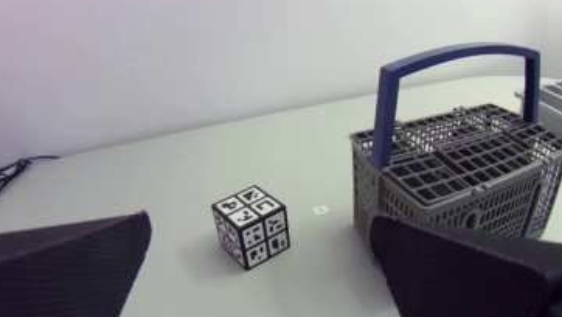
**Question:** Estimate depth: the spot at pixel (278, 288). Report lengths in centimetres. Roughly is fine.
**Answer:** About 35 centimetres from the camera.

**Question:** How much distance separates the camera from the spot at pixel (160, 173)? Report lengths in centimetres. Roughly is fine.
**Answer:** Depth: 59 centimetres.

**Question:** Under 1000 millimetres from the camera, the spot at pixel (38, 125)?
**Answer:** yep

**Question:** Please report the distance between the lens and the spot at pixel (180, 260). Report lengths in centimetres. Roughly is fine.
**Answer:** 39 centimetres from the camera.

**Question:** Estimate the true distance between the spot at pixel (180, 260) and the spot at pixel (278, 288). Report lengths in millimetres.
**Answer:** About 126 millimetres.

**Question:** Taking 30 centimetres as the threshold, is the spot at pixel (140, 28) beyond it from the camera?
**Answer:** yep

